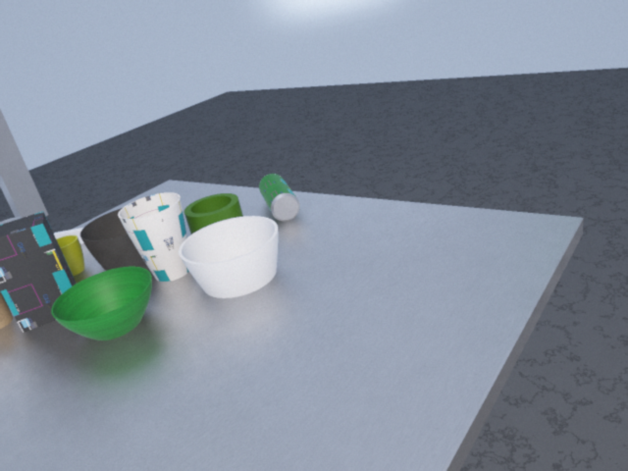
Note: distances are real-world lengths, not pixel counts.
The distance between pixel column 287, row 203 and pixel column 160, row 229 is 24.3 centimeters.
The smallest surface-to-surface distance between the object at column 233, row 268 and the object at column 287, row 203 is 10.5 centimeters.
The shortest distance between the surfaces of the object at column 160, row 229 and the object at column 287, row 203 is 16.2 centimeters.
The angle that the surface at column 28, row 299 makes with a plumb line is 0°.
